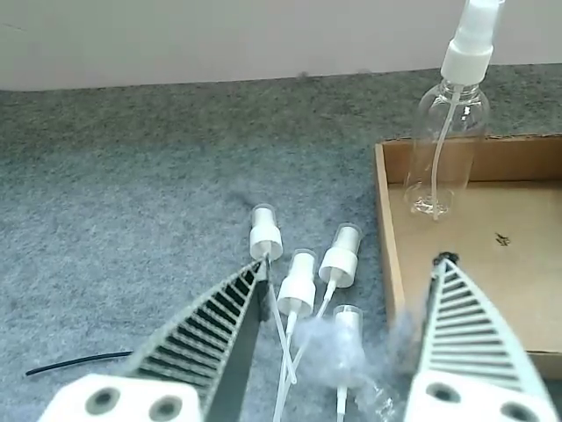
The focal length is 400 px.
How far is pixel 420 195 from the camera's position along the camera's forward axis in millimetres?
278

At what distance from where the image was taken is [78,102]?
446mm

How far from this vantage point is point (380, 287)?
257mm

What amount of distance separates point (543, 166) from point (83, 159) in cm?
38.8

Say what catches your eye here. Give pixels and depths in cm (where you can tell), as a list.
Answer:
- capped bottle (447,132): 23.5 cm
- box wall (391,221)

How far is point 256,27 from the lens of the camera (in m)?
0.401

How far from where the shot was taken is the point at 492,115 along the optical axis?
357mm

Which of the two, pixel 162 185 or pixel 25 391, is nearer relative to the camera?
pixel 25 391

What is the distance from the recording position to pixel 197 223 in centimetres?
31.0

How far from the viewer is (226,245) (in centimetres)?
29.3

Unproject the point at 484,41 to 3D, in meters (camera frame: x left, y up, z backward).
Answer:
(-0.103, 0.085, -0.201)

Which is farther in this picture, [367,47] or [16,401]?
[367,47]

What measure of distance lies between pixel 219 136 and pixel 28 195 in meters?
0.176

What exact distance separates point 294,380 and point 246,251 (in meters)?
0.099

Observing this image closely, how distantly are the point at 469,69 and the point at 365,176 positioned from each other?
12.8 cm

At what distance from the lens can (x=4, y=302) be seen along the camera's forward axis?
0.281m

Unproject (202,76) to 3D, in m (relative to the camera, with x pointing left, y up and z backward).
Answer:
(0.088, 0.150, -0.445)

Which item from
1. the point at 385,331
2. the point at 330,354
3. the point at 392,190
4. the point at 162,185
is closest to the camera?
the point at 330,354
